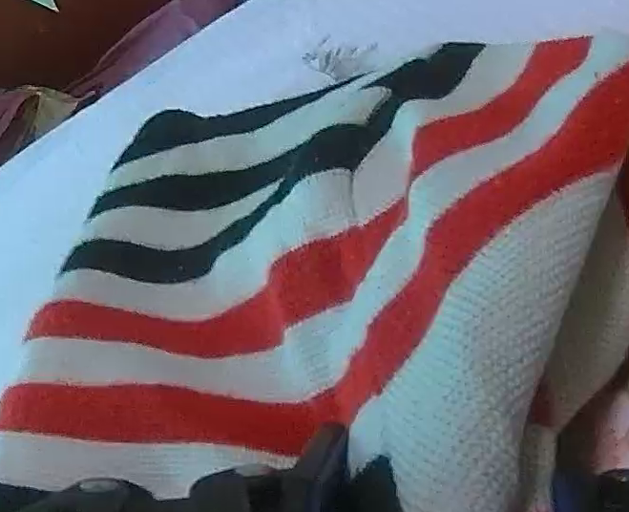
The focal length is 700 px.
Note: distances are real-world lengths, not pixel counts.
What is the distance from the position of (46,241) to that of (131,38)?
4.431ft

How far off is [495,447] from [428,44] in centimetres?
20.7

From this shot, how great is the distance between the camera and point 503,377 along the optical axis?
11.4 centimetres

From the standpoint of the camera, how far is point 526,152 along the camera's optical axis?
149 mm

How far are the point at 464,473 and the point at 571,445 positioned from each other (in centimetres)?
4.8

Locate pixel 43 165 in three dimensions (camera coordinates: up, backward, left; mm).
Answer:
(72, -547, 222)

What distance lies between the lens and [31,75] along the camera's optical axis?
1838 mm

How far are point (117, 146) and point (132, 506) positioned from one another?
0.384 meters

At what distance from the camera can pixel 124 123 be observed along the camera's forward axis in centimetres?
46.6

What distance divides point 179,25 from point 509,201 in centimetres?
152.1

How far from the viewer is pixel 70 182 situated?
0.470 metres

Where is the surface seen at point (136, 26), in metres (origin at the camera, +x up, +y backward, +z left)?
(0.566, -1.683, 0.459)

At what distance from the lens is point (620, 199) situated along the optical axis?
0.149 metres

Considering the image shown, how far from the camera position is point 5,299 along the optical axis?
0.426 m

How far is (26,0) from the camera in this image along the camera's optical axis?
1674 mm

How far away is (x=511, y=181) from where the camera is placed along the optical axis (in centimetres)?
14.1

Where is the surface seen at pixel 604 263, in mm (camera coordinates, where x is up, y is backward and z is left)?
(-1, -140, -60)

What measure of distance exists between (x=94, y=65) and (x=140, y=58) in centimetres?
28.0
